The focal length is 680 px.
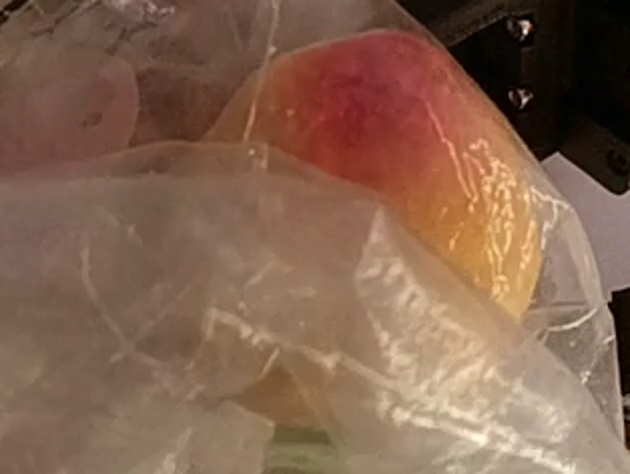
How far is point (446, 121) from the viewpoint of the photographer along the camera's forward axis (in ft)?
0.341

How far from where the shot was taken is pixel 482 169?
10.6 cm

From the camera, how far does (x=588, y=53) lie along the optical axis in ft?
0.543

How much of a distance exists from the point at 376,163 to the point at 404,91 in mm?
13

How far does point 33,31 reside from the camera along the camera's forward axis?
0.351 feet

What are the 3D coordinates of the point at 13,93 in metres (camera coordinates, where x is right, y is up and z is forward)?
(-0.049, 0.023, 0.101)

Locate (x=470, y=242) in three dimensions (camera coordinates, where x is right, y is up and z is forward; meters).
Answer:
(0.024, -0.001, 0.104)

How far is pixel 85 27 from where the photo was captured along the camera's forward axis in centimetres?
11.3

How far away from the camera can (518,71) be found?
16.3 centimetres

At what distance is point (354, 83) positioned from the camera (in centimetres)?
10.2

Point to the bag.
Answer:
(67, 340)

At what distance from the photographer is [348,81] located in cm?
10.2

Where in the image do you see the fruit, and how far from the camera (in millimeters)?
(408,151), 101 millimeters
